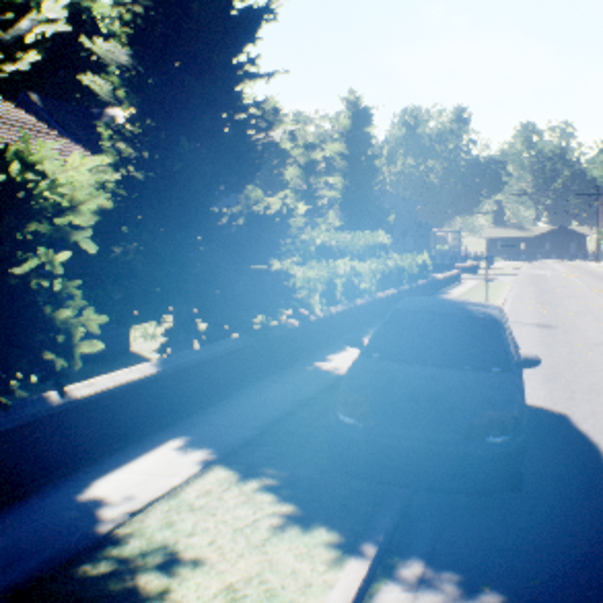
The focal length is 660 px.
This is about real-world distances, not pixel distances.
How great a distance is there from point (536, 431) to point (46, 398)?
5.78m

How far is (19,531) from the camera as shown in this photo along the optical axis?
5.86m

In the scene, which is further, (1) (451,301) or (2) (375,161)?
(2) (375,161)

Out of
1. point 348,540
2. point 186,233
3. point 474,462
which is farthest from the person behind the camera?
point 186,233

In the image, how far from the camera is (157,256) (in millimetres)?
10819

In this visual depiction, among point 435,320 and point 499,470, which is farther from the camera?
point 435,320

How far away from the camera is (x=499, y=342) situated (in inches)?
289

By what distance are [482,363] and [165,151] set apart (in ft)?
23.0

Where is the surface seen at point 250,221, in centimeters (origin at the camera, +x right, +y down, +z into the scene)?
(-88, -151, 1217)

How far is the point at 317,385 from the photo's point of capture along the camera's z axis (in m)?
11.0

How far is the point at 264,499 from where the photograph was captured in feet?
20.8

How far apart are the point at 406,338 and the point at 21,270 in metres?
4.18

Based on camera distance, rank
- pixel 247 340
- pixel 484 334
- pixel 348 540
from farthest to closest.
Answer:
pixel 247 340 → pixel 484 334 → pixel 348 540

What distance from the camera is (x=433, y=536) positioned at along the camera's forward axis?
18.7 feet

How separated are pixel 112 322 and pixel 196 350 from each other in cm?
295

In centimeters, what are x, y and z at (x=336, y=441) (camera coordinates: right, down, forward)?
(37, 126, 638)

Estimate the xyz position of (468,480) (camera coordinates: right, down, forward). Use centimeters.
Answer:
(149, 154, 593)

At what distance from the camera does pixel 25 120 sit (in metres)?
13.8

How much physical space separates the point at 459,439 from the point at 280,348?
23.2 feet

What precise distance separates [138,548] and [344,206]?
52.4 metres

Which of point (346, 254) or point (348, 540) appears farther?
point (346, 254)

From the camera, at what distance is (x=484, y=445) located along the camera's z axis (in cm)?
593

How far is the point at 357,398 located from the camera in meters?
6.48
